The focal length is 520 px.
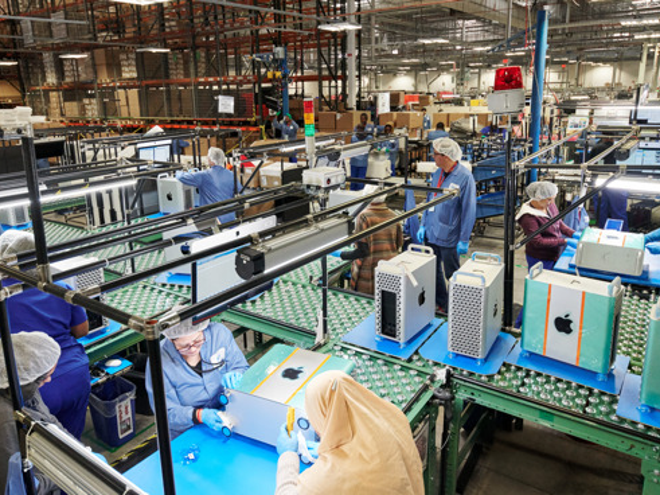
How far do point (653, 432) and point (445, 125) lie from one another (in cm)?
1349

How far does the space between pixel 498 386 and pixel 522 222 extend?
2608mm

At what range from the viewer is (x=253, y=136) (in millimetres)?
12450

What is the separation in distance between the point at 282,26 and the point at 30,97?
11498mm

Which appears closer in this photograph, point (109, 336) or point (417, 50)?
point (109, 336)

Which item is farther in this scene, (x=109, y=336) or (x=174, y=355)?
(x=109, y=336)

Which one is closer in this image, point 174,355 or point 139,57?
point 174,355

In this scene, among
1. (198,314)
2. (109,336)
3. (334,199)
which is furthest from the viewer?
(334,199)

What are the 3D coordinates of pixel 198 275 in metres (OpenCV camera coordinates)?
(-0.83, 0.17, 3.19)

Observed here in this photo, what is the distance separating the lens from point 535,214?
5027mm

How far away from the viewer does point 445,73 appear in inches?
1292

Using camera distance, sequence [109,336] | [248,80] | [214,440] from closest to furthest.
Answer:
[214,440], [109,336], [248,80]

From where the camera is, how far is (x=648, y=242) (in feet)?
16.8

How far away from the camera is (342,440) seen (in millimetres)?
1802

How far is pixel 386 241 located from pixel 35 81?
1769cm

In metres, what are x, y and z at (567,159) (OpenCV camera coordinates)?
(4.98, -1.85, 11.18)

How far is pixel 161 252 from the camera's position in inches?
199

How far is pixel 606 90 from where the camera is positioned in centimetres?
2117

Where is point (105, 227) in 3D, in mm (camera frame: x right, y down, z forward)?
(-2867, -249, 6442)

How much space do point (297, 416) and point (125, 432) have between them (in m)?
2.37

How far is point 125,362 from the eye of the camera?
4.00 m

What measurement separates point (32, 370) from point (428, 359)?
214 centimetres

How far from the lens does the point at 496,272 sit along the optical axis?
3140 millimetres
